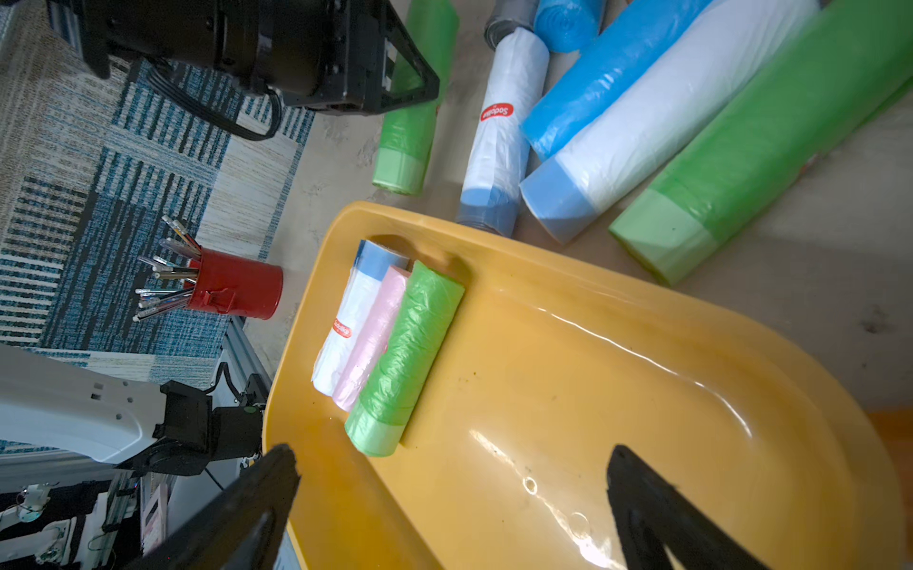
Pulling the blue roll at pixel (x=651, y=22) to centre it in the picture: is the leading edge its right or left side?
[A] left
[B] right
[A]
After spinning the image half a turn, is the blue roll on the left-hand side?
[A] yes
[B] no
[A]
